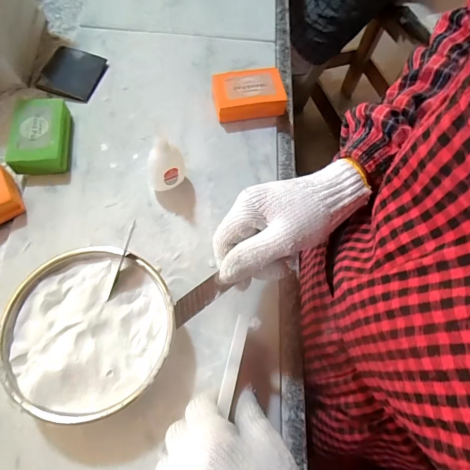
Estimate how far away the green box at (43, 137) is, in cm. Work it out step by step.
Edges: (38, 98), (38, 175)
Physical size ≈ 9.6 cm
Size in pixels = 175 - 98 = 77 px
Focal length ≈ 340 px
Distance = focal length * physical size / size in pixels = 340 * 9.6 / 77 = 42.4 cm
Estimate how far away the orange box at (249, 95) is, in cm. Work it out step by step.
Edges: (213, 99), (285, 90)
Physical size ≈ 10.1 cm
Size in pixels = sqrt((285 - 213)^2 + (99 - 90)^2) = 73 px
Distance = focal length * physical size / size in pixels = 340 * 10.1 / 73 = 47.0 cm
